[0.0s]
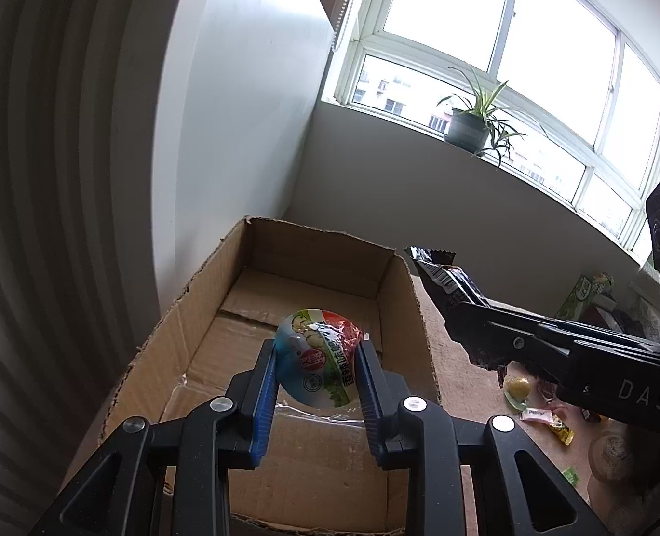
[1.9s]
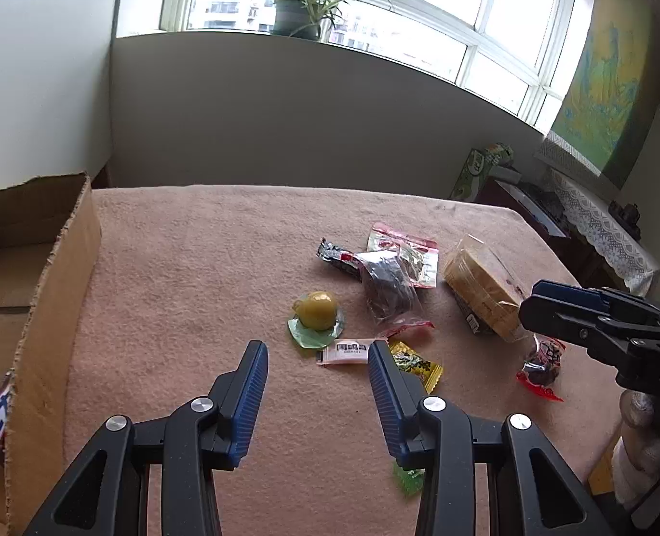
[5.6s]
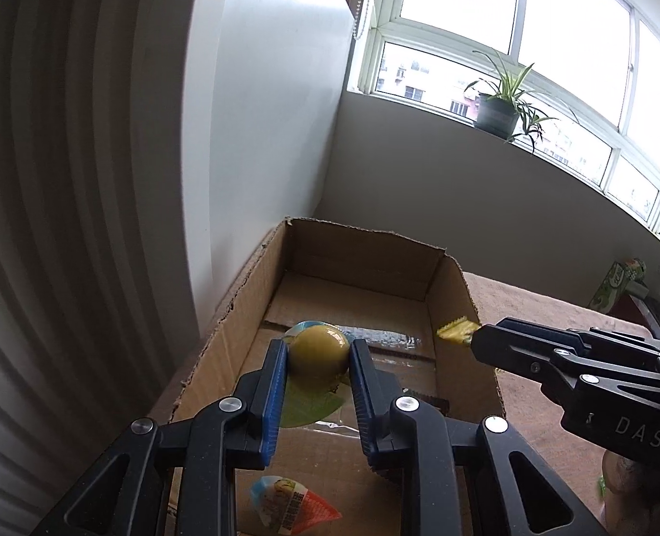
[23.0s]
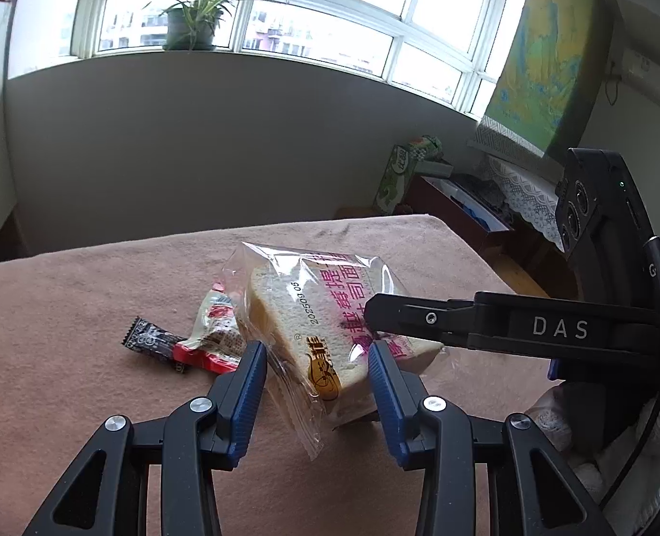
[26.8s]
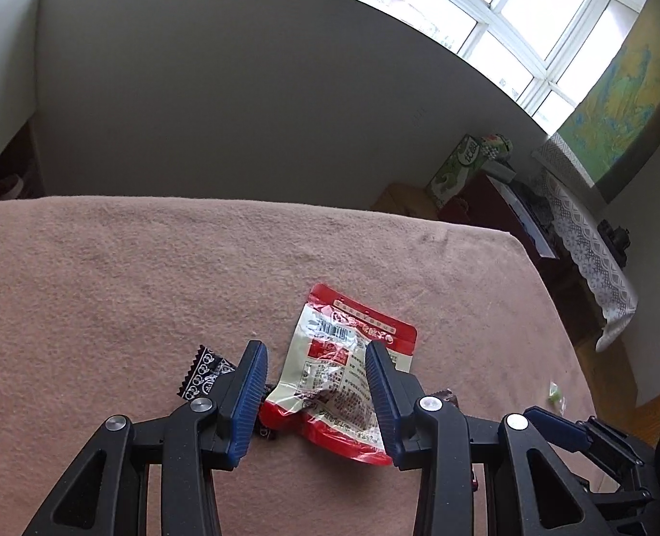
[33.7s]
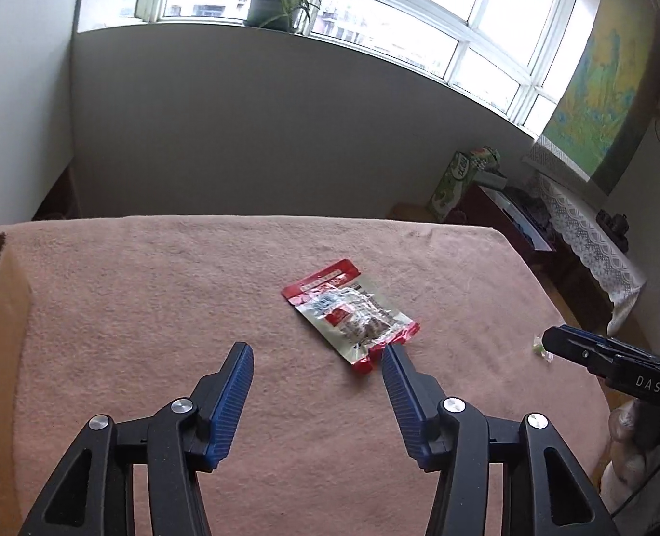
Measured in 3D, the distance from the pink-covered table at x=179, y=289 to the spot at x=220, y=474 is 5.6 inches.
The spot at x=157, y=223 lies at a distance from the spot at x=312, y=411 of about 8.7 inches.
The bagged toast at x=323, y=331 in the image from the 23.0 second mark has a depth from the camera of 4.9 inches.
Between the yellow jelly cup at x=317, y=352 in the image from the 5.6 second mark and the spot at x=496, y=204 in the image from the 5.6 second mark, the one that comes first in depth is the yellow jelly cup at x=317, y=352 in the image from the 5.6 second mark.
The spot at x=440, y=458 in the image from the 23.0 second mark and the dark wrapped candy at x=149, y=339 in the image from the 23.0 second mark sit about 7.6 inches from each other.
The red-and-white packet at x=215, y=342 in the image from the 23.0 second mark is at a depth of 7.5 inches.
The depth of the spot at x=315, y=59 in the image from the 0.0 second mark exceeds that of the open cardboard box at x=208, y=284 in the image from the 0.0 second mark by 11.9 inches.
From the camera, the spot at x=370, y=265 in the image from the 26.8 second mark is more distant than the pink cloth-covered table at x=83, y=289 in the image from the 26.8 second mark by 4.1 inches.
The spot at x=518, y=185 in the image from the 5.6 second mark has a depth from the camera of 27.6 inches.
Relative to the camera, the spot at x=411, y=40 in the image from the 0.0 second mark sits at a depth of 44.1 inches.
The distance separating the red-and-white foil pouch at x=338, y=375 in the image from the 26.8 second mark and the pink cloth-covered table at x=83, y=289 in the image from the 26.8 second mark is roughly 5.9 inches.
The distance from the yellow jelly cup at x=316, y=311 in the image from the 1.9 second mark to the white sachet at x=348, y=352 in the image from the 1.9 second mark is 1.4 inches.
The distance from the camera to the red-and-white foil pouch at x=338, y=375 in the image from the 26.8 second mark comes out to 5.7 inches.
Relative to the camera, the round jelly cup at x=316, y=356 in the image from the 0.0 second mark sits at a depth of 4.2 inches.
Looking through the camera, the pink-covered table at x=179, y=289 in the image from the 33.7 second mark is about 8.4 inches away.
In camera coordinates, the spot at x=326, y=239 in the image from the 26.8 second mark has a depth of 8.8 inches.
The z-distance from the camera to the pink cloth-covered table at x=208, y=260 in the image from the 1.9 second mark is 9.0 inches.
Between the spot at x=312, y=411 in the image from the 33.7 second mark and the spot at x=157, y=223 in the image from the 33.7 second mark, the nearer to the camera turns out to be the spot at x=312, y=411 in the image from the 33.7 second mark.
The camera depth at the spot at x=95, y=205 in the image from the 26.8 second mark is 6.0 inches.
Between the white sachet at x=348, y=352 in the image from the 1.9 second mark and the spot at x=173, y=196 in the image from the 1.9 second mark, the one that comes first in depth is the white sachet at x=348, y=352 in the image from the 1.9 second mark.
